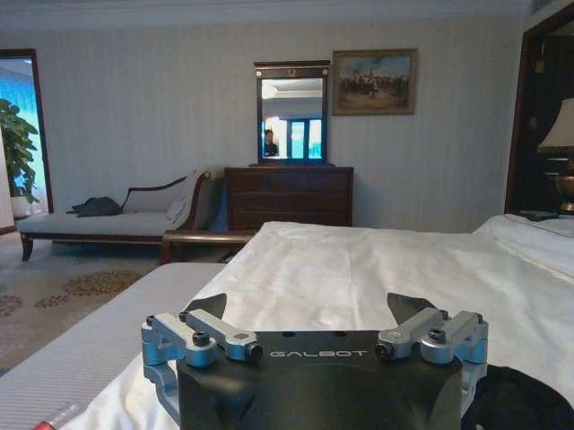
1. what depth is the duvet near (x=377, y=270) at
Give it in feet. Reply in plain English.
The camera is 3.5 ft from the duvet near (x=377, y=270).
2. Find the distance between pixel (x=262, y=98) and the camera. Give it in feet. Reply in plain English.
The camera is 11.5 ft from pixel (x=262, y=98).
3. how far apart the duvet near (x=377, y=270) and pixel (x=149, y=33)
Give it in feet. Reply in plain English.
Best guess: 11.8 ft.
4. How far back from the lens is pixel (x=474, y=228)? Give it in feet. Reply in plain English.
11.7 ft, roughly.
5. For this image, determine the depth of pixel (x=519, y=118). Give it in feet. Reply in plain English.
10.6 ft or so.
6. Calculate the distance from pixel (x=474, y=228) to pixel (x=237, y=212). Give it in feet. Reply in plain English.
That's roughly 7.8 ft.
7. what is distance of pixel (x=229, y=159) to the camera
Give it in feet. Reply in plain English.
Depth: 12.0 ft.
